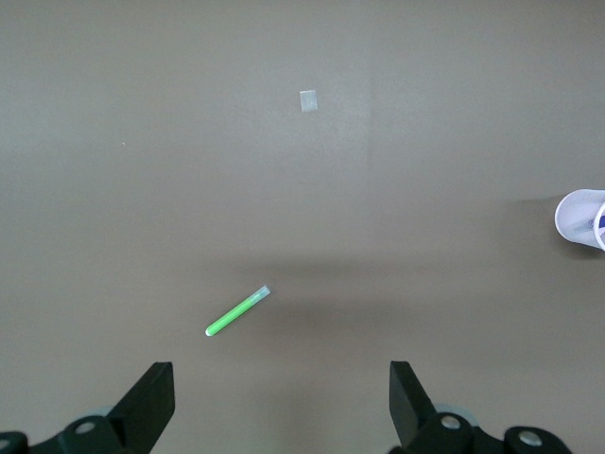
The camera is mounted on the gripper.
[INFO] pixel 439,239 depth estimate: 0.574 meters
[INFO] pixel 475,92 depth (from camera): 0.534 meters
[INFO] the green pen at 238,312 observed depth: 0.610 meters
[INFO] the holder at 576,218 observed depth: 0.513 meters
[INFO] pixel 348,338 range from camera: 0.612 meters
